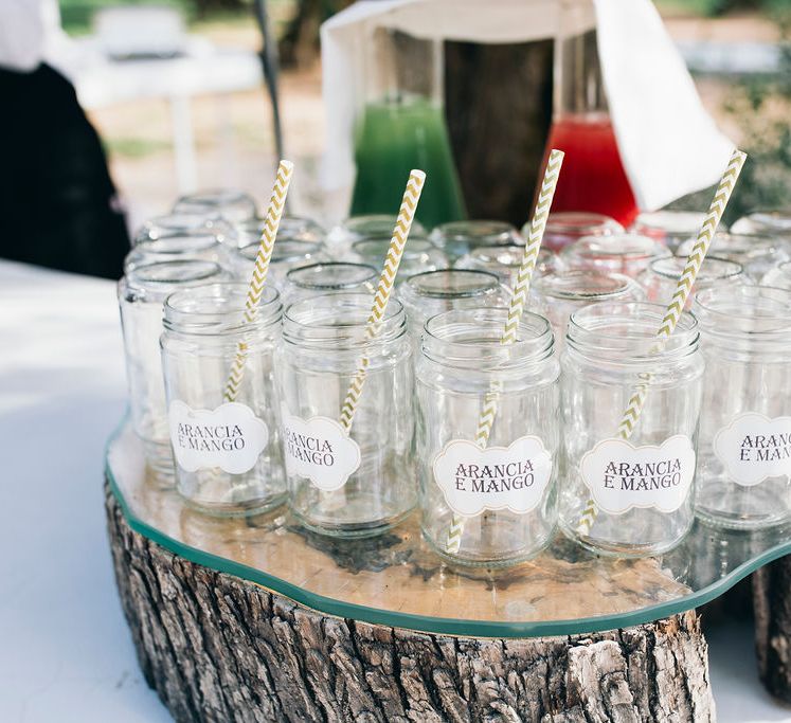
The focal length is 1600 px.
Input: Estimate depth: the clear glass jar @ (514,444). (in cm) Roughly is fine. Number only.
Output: 75
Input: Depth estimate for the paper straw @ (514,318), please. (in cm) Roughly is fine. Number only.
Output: 76
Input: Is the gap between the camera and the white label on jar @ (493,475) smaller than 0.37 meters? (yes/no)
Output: No.
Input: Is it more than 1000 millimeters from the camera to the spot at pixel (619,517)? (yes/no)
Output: No.
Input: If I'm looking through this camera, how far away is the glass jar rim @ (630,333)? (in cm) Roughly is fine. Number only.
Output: 81
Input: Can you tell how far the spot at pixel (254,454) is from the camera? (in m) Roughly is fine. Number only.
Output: 0.83
